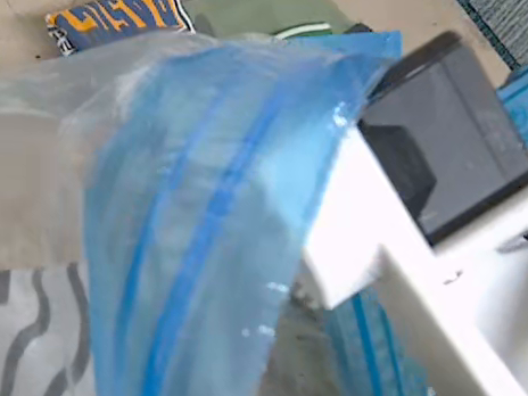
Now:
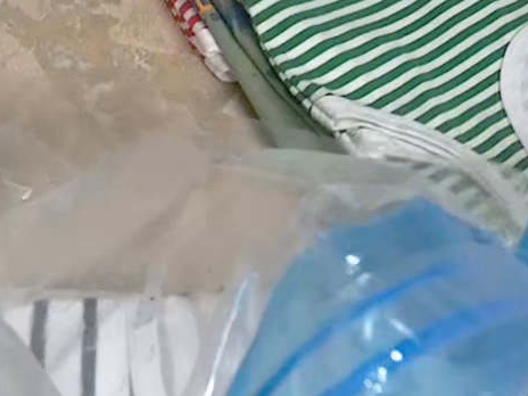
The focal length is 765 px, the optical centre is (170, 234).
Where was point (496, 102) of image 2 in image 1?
hidden
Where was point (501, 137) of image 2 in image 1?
hidden
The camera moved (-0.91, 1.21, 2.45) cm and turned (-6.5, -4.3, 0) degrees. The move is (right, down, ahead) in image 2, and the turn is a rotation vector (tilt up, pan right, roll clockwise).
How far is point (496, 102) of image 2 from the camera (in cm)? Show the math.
Same point in image 1: hidden, so can't triangulate
Estimated depth ≈ 40.0 cm
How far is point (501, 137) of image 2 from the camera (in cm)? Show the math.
Same point in image 1: hidden, so can't triangulate
Estimated depth ≈ 38.8 cm
